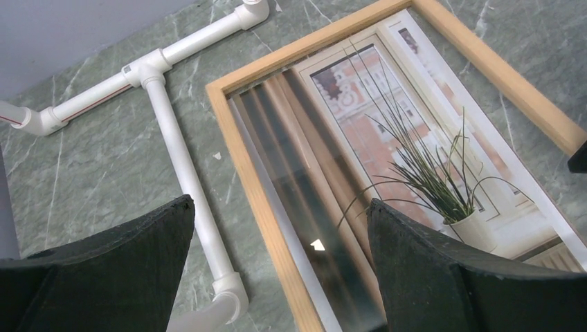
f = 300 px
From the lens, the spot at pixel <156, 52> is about 0.44 metres away.
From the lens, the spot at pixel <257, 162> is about 0.41 metres away.
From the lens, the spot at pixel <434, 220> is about 0.35 metres away.
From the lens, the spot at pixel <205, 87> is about 0.44 metres away.
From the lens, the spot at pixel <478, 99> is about 0.39 metres away.
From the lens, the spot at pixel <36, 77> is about 0.49 metres away.
